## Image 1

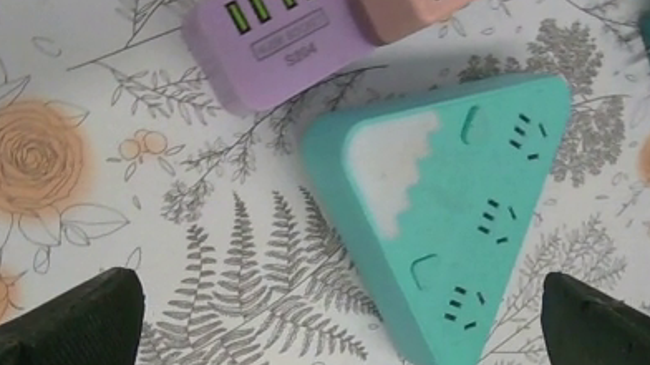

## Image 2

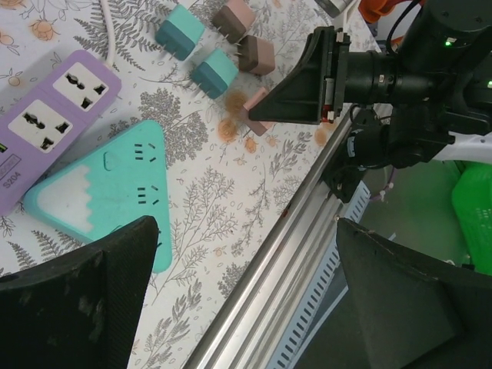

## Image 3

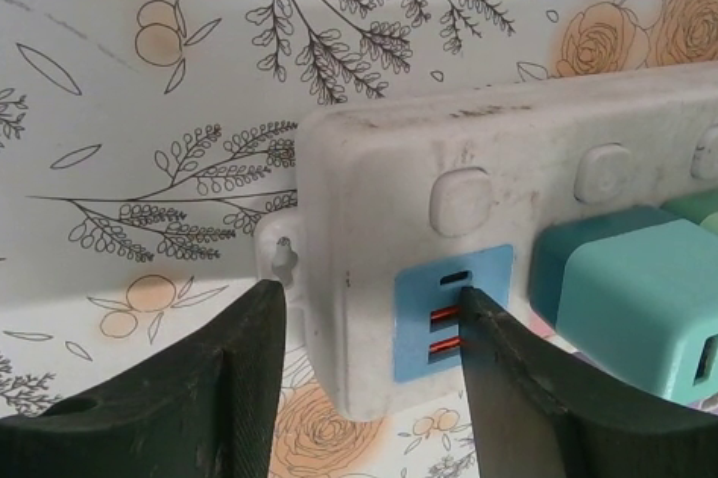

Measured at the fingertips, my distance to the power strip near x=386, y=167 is 4 cm.
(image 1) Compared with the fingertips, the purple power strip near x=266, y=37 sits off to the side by 3 cm left.
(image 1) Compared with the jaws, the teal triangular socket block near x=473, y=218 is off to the right.
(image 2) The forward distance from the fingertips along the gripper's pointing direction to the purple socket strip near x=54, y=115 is 12 cm.
